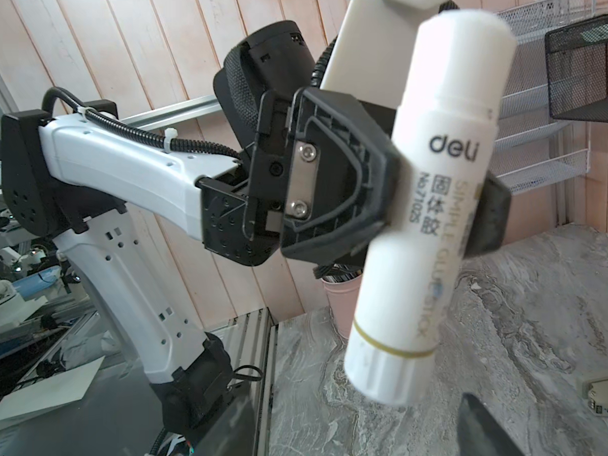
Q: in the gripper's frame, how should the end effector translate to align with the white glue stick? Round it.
1 in right, 2 in up
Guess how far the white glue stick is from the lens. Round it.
about 3 in
